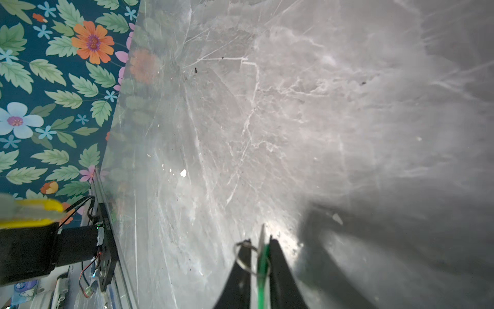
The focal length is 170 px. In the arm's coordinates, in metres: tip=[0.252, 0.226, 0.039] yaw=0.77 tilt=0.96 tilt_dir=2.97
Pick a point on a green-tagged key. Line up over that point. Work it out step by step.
Green-tagged key: pixel (263, 263)
Where the gripper would land: (283, 239)
Error right in the image ≈ 0.008 m (measured in the arm's xy plane; from this camera angle, the point appears left of the landing spot)
Error up in the image ≈ -0.005 m
Image right, in the arm's axes = (cos(yaw), sin(yaw)) = (cos(0.77), sin(0.77)) = (0.718, 0.696)
Image up, in the arm's axes = (-sin(yaw), cos(yaw)) = (-0.696, 0.718)
Move = error right × image right + error up × image up = 0.008 × (0.718, 0.696) + (-0.005) × (-0.696, 0.718) = (0.009, 0.002) m
Target = tip + move = (0.252, 0.226) + (0.009, 0.002) = (0.261, 0.228) m
Distance to move = √(0.009² + 0.002²) = 0.009 m
Lined up already (within 0.02 m)? 0.009 < 0.02, so yes
